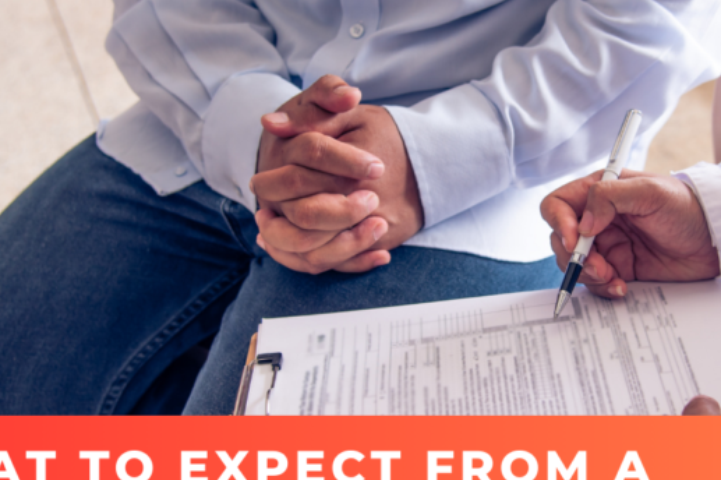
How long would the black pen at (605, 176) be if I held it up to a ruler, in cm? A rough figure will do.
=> I'd put the black pen at (605, 176) at 13 cm.
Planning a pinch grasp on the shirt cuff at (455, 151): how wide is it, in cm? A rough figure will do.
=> I'd put it at 8 cm.
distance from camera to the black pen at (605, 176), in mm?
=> The depth is 582 mm.
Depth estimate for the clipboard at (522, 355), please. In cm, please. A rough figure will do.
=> Depth: 54 cm.
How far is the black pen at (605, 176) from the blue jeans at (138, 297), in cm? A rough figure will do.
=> It comes to 35 cm.
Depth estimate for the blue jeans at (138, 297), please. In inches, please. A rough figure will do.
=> I'd say 28 in.
